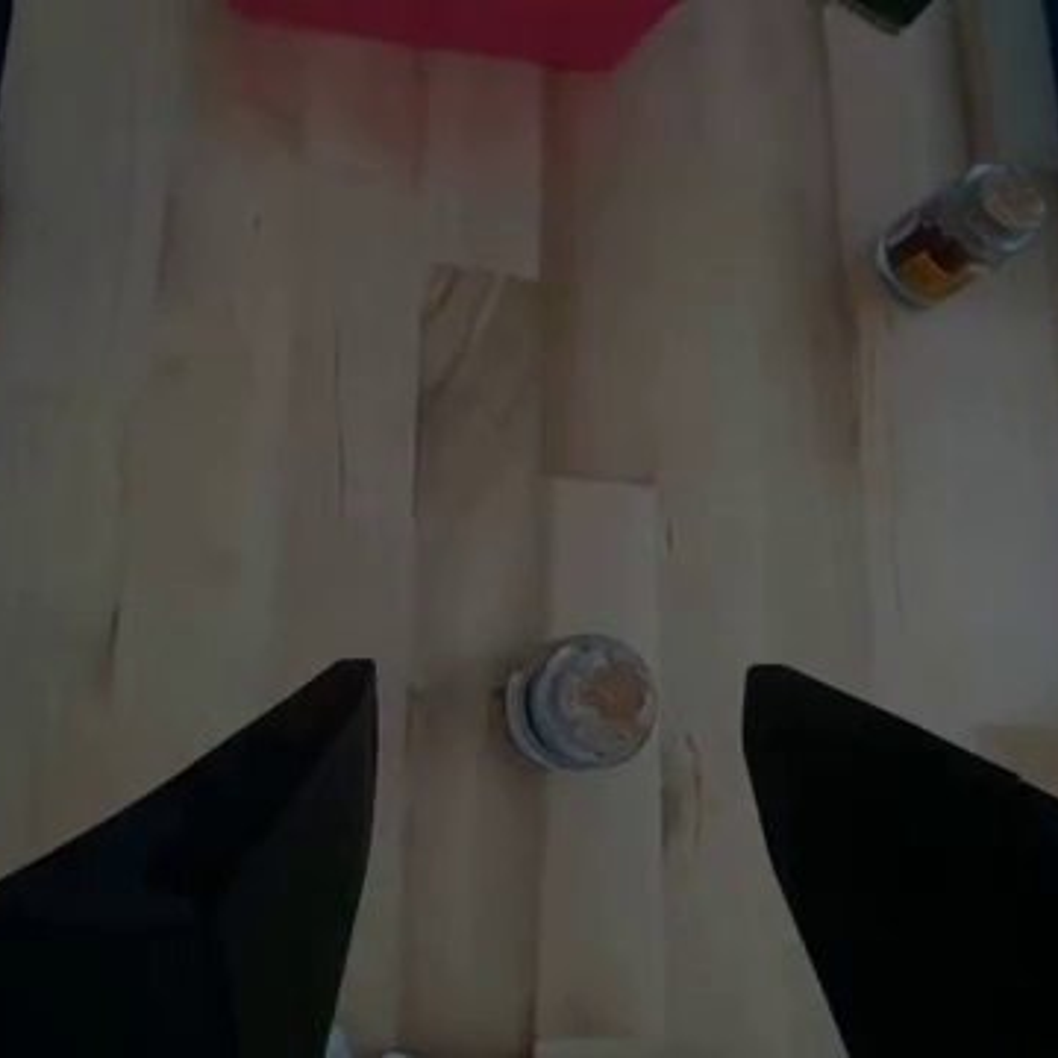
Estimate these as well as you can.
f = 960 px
<question>Is the small jar @ (962, 233) more than 0.02 metres in width?
Options: Yes | No</question>
<answer>Yes</answer>
<question>What's the distance from my viewpoint to the small jar @ (962, 233)?
Options: 0.562 metres | 0.850 metres | 0.371 metres | 1.286 metres</question>
<answer>0.371 metres</answer>
